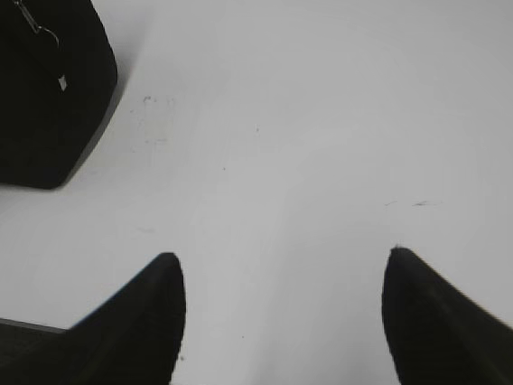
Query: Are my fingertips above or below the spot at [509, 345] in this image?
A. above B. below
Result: A
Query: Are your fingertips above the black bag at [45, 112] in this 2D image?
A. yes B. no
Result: B
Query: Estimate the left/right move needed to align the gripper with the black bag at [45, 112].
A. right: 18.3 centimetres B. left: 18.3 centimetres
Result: B
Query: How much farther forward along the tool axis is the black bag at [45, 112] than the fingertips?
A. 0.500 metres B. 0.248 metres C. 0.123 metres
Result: B
